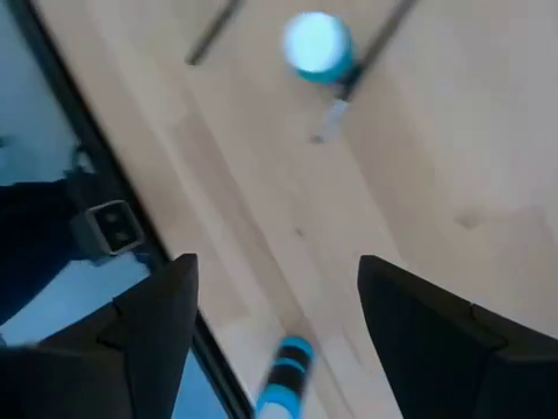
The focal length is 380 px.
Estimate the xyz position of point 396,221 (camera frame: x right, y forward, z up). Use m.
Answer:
(0.088, 0.292, -0.009)

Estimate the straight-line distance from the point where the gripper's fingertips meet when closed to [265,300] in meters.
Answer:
0.235

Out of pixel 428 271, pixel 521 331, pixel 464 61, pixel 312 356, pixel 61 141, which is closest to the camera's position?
pixel 521 331

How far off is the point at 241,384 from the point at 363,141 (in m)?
0.257

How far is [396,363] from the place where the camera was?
8.7 cm

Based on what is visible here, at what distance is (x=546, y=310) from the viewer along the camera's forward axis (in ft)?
0.928

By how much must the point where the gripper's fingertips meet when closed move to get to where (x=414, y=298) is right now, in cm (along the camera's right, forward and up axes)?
(2.6, -3.0, 0.0)

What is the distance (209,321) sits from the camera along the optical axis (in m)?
0.357

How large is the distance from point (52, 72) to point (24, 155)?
1.276 m

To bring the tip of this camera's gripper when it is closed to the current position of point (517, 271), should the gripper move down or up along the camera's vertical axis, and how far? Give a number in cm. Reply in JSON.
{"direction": "down", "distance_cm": 2.6}

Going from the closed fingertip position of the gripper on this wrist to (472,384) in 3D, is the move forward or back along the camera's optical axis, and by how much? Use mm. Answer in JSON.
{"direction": "back", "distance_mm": 46}

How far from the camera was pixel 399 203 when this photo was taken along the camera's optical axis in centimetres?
28.8

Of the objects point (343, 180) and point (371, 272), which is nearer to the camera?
point (371, 272)

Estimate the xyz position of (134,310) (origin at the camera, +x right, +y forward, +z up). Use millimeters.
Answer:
(-27, 69, -19)

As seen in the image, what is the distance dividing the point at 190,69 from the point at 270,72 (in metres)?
0.068

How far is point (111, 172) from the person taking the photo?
33.5 centimetres

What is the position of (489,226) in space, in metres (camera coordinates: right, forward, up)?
(0.148, 0.278, -0.012)

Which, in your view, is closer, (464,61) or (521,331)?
(521,331)

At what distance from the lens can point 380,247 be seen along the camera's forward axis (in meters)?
0.300

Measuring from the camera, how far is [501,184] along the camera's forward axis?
0.270 m

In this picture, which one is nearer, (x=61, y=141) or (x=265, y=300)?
(x=265, y=300)

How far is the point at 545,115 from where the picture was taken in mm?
254

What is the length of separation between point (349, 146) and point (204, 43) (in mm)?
139

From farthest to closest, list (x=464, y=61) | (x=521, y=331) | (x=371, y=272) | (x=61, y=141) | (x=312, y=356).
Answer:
(x=61, y=141)
(x=312, y=356)
(x=464, y=61)
(x=371, y=272)
(x=521, y=331)

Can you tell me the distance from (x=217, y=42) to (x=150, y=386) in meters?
0.277

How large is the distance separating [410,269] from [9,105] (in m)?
1.559

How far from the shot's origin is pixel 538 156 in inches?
10.25
